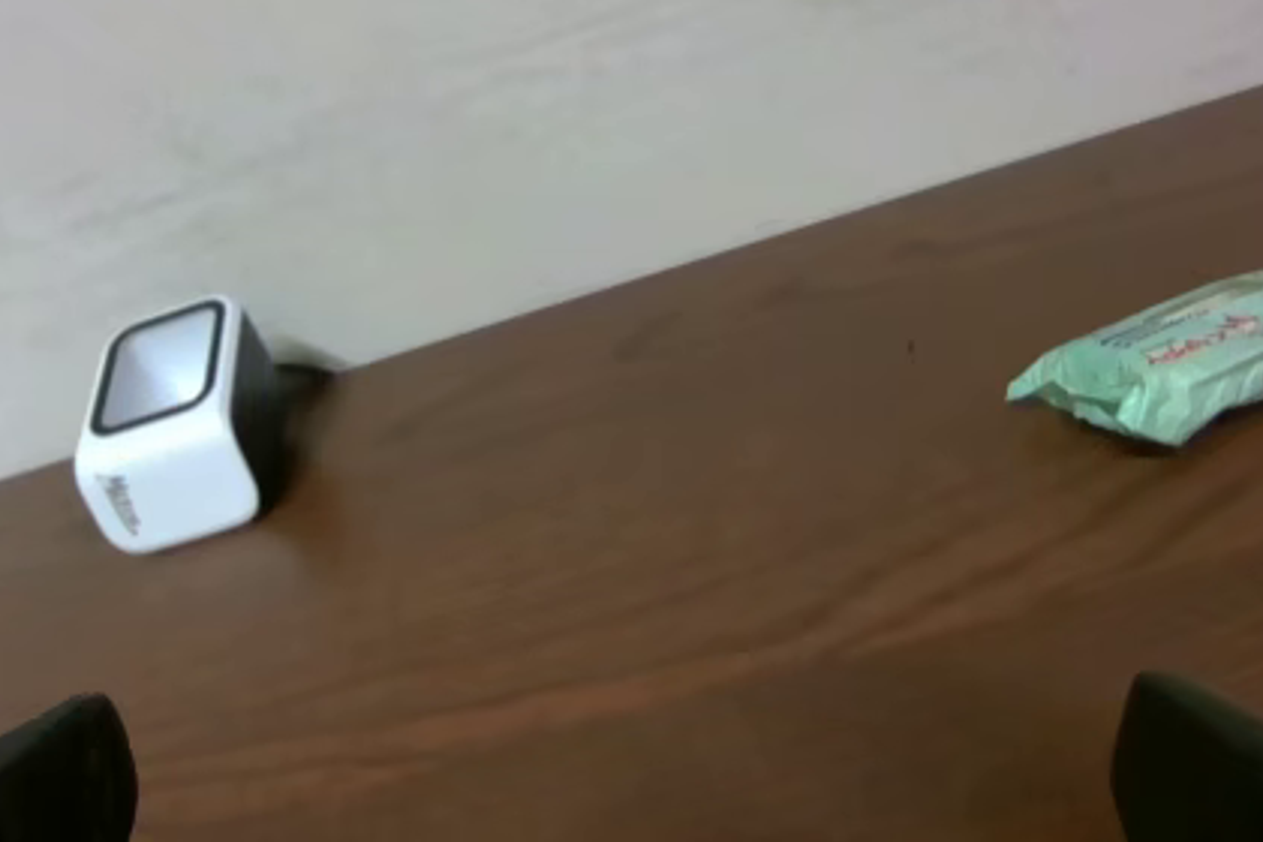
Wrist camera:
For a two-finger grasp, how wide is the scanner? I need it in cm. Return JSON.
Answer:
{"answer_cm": 11.5}
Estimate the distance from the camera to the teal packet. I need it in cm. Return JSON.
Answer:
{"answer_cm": 32.9}
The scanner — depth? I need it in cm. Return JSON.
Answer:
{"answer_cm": 46.6}
